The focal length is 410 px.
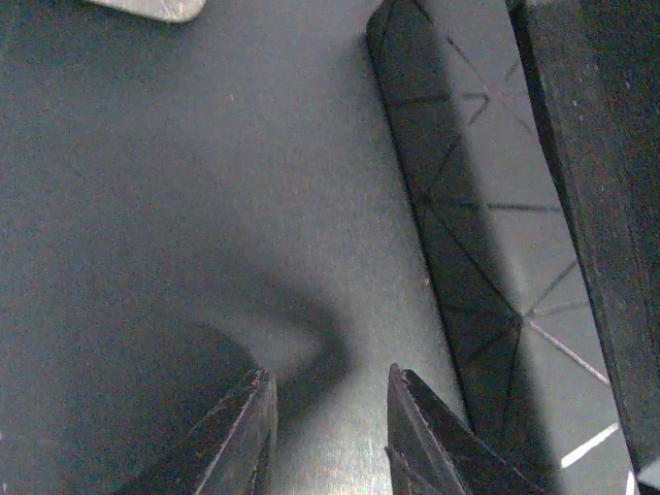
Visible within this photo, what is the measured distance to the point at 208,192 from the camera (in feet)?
0.315

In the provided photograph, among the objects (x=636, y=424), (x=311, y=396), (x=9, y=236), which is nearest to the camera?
(x=9, y=236)

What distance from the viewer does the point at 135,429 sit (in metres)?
0.087

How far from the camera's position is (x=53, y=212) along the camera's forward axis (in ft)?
0.275

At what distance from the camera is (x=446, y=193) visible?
103mm

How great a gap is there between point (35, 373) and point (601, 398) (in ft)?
0.415

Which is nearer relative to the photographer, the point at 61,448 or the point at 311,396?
the point at 61,448

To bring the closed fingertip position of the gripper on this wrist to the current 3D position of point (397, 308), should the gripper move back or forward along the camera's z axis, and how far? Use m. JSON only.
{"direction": "forward", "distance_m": 0.018}

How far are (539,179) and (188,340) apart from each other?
9.1 cm

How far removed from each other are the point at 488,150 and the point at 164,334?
0.085m

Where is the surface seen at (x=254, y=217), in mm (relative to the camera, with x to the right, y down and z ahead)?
(-19, -8, 100)

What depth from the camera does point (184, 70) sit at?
0.095 m

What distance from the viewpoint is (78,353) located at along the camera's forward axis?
8.4cm

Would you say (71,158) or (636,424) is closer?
(71,158)

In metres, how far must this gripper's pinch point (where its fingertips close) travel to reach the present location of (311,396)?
0.010

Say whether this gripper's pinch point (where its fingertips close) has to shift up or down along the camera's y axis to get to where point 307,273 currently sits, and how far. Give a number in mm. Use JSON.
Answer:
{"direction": "up", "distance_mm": 27}

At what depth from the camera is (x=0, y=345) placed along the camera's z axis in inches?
3.13

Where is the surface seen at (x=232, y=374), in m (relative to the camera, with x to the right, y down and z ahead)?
(-0.023, 0.029, 0.096)

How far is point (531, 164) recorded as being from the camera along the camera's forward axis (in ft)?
0.313

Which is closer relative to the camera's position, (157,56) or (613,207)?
(157,56)

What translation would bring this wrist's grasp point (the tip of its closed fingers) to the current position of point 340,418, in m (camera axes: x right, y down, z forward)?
(0.002, 0.011, 0.010)

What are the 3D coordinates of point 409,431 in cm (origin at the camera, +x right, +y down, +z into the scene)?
(1.3, 3.0, 6.7)

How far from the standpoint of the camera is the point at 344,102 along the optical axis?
0.364ft

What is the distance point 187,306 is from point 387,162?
6.6 cm

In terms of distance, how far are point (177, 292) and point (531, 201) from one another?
0.279 ft

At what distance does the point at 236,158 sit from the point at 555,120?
110 mm

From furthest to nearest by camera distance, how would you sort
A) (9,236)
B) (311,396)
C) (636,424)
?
1. (636,424)
2. (311,396)
3. (9,236)
